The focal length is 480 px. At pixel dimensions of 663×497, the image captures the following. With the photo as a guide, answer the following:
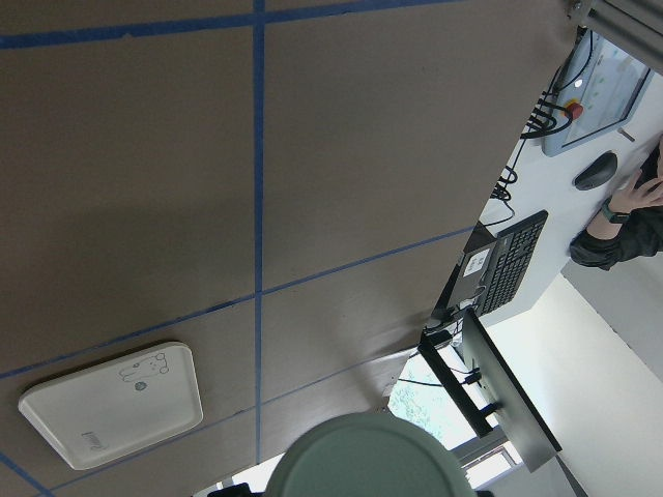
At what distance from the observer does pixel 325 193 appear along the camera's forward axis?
59.3cm

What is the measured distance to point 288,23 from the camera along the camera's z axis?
40.9cm

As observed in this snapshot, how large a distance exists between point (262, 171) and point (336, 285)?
11.85 inches

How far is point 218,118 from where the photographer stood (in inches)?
17.56

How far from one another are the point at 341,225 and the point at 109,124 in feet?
1.087

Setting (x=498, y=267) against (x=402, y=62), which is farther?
(x=498, y=267)

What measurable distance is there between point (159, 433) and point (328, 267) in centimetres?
46.2

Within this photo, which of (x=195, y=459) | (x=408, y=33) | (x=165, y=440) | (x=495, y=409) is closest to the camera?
(x=408, y=33)

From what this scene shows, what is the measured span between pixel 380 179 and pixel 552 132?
307 mm

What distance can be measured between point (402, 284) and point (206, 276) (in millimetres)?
395

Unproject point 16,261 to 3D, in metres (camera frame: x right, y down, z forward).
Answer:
(-0.304, 0.011, 0.462)

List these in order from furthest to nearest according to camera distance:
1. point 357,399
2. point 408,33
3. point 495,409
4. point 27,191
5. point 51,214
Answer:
point 357,399, point 495,409, point 408,33, point 51,214, point 27,191

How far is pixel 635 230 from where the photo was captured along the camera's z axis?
1402mm

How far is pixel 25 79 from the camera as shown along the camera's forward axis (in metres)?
0.348

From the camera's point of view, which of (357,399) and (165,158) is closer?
(165,158)

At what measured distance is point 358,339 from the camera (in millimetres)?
975

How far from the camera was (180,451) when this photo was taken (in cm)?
99.2

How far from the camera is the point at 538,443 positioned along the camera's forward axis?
3.248 feet

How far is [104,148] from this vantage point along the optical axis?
41.7cm

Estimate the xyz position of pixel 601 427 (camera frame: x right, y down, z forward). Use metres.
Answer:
(1.365, 0.895, 2.424)

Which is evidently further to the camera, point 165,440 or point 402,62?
point 165,440

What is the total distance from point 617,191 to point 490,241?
0.541 m

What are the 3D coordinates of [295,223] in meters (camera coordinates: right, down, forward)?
(-0.045, -0.035, 0.609)
